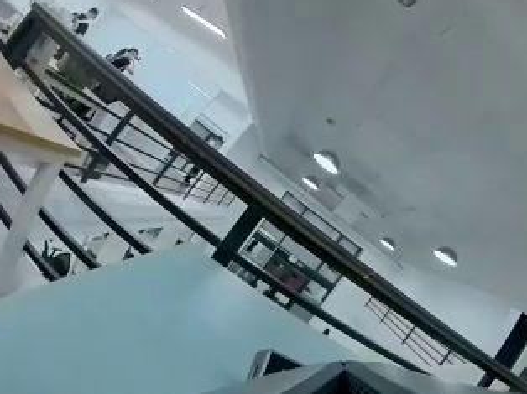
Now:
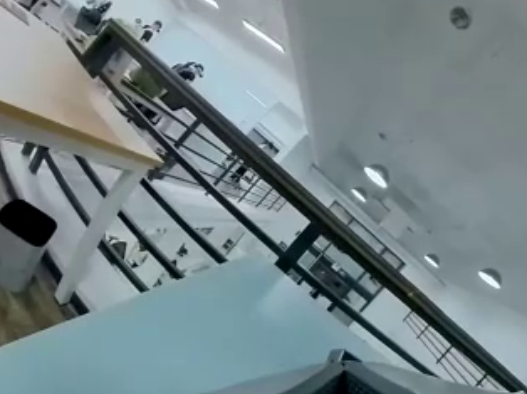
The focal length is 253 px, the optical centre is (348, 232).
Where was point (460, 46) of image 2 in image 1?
[406, 25]
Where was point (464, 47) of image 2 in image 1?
[409, 26]
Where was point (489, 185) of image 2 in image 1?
[439, 165]
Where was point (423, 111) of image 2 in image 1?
[371, 94]
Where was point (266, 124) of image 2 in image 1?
[209, 115]
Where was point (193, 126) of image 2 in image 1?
[127, 118]
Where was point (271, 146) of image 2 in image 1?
[215, 138]
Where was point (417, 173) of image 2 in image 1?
[367, 158]
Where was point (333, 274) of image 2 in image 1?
[291, 266]
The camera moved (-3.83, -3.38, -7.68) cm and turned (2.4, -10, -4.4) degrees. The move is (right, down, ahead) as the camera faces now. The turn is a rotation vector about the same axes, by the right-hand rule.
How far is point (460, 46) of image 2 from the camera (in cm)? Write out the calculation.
In image 1: (406, 25)
Lens distortion: too large to triangulate
Depth by eye ≈ 226.2 cm
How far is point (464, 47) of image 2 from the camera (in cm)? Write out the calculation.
In image 1: (409, 26)
Lens distortion: too large to triangulate
Depth by eye ≈ 225.4 cm
